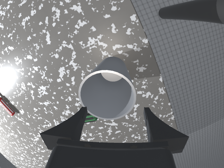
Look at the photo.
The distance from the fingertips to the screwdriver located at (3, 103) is 38.7 centimetres.
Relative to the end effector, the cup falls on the left.
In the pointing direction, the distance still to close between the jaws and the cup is 10.1 centimetres.
